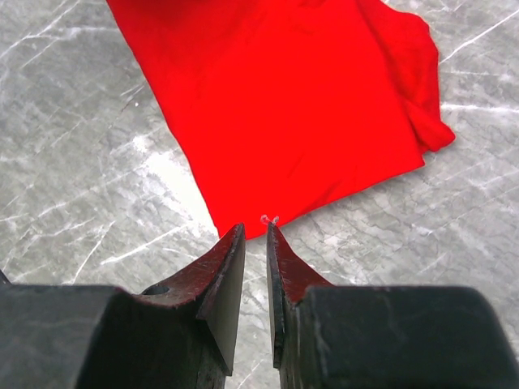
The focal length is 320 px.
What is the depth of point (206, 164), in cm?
30.0
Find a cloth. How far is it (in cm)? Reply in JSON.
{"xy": [298, 103], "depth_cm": 28.8}
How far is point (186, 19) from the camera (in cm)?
31.5
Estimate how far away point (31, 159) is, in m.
0.365
